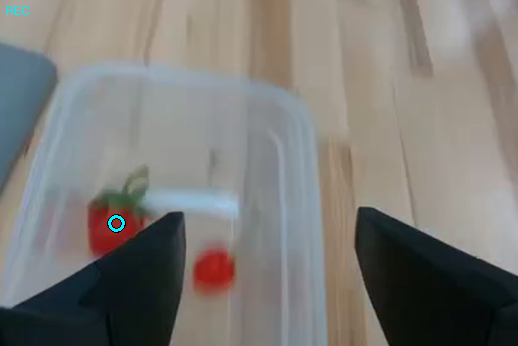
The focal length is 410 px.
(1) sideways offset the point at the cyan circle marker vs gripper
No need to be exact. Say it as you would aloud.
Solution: Left seven centimetres
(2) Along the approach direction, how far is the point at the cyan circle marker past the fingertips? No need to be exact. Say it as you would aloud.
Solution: Nine centimetres
